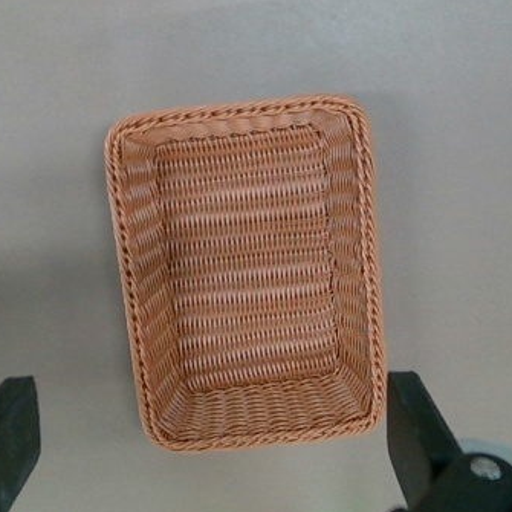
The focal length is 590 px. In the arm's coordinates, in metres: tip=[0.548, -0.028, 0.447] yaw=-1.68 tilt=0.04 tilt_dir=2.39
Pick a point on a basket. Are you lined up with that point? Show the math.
Basket: at (129, 257)
Going straight down, the gripper lands at: (247, 166)
Offset right in the image ≈ -0.110 m
Offset up in the image ≈ -0.077 m
Image right, in the arm's axes = (cos(yaw), sin(yaw)) = (cos(-1.68), sin(-1.68)) = (-0.109, -0.994)
Image up, in the arm's axes = (-sin(yaw), cos(yaw)) = (0.994, -0.109)
Move = offset right × image right + offset up × image up = -0.110 × (-0.109, -0.994) + (-0.077) × (0.994, -0.109) = (-0.065, 0.118) m
Goal = tip + move = (0.548, -0.028) + (-0.065, 0.118) = (0.483, 0.090) m
Distance to move = √((-0.065)² + 0.118²) = 0.135 m
Lined up (within 0.02 m)? 0.135 ≥ 0.02, so no
